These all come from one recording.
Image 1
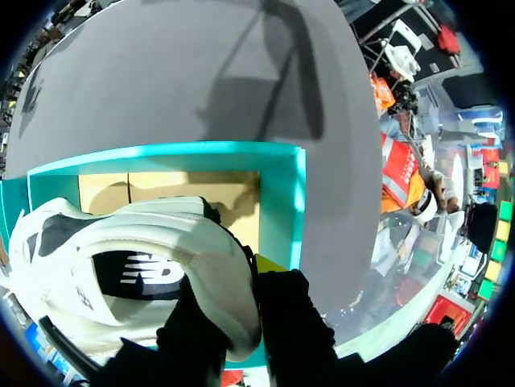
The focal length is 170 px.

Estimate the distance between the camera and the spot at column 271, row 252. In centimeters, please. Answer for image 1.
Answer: 18.7 cm
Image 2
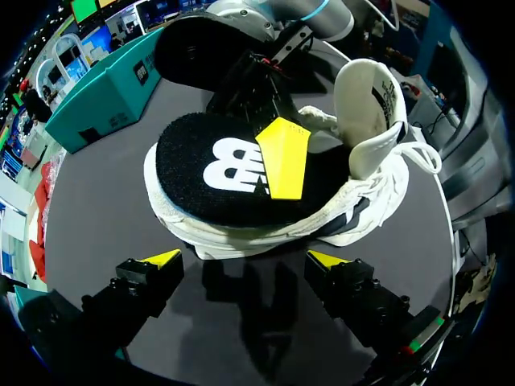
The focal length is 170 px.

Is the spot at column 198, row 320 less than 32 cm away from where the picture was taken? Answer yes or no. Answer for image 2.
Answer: yes
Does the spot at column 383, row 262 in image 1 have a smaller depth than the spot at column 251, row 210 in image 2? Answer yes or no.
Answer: no
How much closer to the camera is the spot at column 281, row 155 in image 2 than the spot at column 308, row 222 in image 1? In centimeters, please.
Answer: 20.1 cm
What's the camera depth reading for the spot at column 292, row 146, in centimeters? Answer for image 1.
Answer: 11.7 cm
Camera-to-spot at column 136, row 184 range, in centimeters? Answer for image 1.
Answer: 22.7 cm
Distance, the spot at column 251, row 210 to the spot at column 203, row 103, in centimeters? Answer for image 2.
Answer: 28.2 cm
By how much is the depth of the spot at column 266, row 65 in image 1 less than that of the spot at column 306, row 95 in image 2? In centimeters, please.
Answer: 3.8 cm
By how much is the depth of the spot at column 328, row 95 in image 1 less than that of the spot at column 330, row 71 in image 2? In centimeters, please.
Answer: 7.0 cm
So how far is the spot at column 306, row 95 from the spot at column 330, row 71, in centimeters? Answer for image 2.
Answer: 17.4 cm
